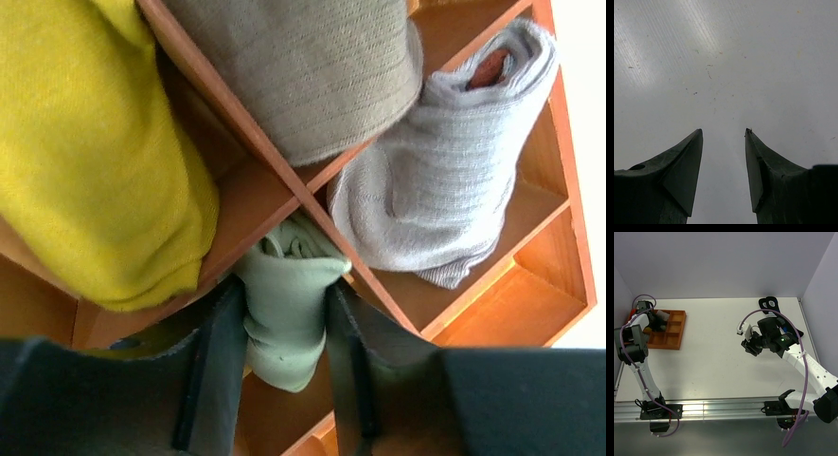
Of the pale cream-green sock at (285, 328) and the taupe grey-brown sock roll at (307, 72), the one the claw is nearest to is the pale cream-green sock.
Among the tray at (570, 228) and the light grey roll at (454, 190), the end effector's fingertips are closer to the light grey roll.
